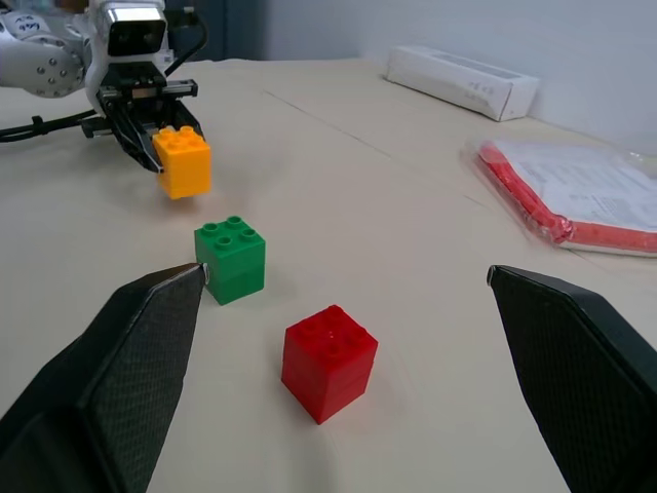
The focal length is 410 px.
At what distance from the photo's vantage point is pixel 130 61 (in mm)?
317

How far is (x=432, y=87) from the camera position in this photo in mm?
731

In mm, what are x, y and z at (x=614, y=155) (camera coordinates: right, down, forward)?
(354, -109, 497)

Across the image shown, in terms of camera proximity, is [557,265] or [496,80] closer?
[557,265]

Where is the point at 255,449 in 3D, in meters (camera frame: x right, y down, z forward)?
(-0.031, 0.089, 0.175)

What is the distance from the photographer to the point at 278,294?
0.256 m

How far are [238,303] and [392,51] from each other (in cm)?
69.1

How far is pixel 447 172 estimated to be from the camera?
1.472 ft

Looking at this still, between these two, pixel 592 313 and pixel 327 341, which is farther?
pixel 327 341

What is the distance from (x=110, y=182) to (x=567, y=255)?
1.269ft

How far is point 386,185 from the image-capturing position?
401 millimetres

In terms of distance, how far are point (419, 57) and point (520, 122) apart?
0.215 meters

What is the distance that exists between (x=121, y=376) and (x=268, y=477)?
5.12 inches

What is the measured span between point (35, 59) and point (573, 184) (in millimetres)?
505

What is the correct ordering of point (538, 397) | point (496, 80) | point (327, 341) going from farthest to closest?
point (496, 80) > point (327, 341) > point (538, 397)

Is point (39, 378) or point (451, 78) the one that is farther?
point (451, 78)

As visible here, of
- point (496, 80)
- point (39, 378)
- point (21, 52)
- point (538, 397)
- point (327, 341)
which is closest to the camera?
point (39, 378)

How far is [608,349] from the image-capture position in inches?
2.43

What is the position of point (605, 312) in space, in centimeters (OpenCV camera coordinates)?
(4.7, 1.2, 6.8)

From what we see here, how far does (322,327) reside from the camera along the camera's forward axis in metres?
0.185

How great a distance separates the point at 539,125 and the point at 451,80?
169 millimetres

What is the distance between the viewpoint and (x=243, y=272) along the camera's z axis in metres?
0.238

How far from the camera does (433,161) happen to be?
1.536ft
